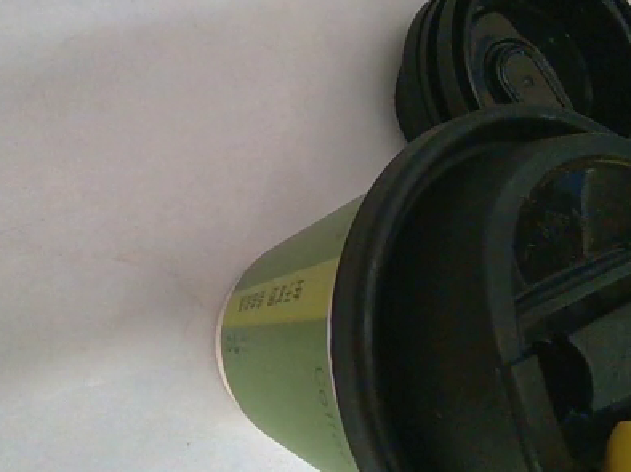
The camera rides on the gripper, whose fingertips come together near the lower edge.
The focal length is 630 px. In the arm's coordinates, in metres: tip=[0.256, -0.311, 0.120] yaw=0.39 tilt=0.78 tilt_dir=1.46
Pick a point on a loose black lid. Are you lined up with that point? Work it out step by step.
Loose black lid: pixel (532, 29)
Going straight down, the gripper lands at: (135, 412)
Error right in the picture ~ 0.136 m
Error up in the picture ~ 0.136 m
Picture right, in the arm's axes = (cos(yaw), sin(yaw)) = (cos(0.39), sin(0.39)) = (0.925, 0.380)
Picture up, in the arm's axes = (-sin(yaw), cos(yaw)) = (-0.380, 0.925)
Move = error right * picture right + error up * picture up = 0.136 * (0.925, 0.380) + 0.136 * (-0.380, 0.925) = (0.074, 0.177) m
Goal = tip + move = (0.256, -0.311) + (0.074, 0.177) = (0.330, -0.134) m
Length of the move = sqrt(0.074**2 + 0.177**2) = 0.192 m
Lined up (within 0.02 m)? 0.192 >= 0.02, so no
